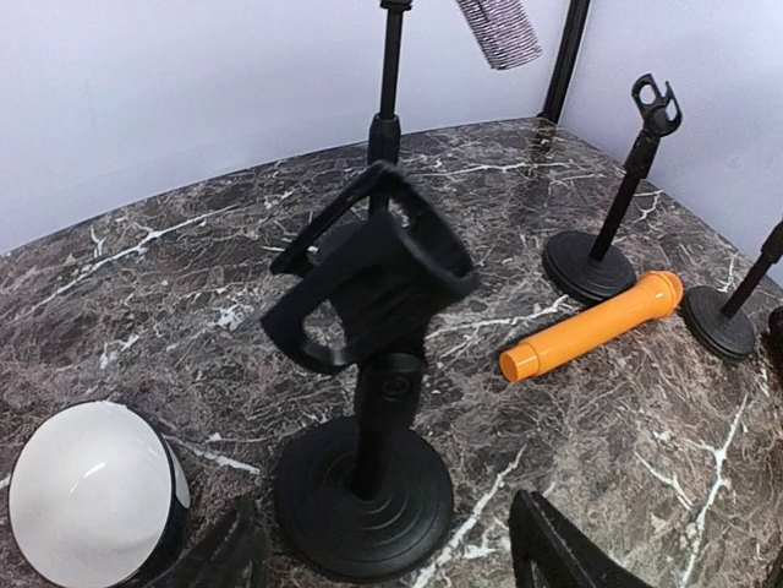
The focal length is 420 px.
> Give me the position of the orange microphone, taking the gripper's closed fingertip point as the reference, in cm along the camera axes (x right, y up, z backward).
(26.4, 5.5, -25.5)
